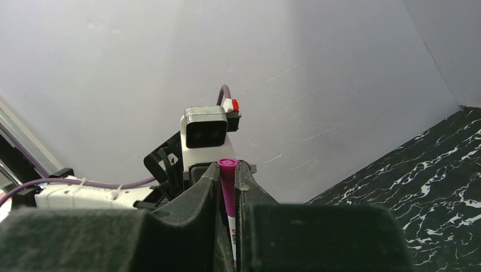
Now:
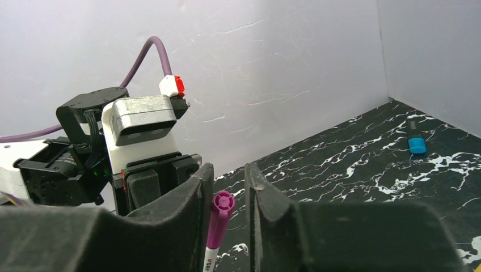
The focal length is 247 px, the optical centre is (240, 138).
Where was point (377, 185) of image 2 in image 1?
[462, 200]
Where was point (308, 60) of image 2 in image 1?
[353, 87]
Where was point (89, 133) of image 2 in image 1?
[165, 168]
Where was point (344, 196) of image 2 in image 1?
[422, 217]
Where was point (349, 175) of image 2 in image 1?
[424, 193]
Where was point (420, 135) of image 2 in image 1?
out of view
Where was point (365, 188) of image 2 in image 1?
[447, 205]
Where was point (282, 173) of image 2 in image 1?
[349, 202]
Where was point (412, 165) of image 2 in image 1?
out of view
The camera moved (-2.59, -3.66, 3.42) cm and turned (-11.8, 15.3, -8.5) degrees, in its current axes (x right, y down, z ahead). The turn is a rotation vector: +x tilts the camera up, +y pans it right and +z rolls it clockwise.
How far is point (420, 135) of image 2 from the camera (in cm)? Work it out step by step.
Match in image 1: out of view, so can't triangulate
Depth ≈ 49.8 cm
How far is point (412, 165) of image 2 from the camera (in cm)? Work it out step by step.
Match in image 1: out of view, so can't triangulate
Depth ≈ 46.5 cm
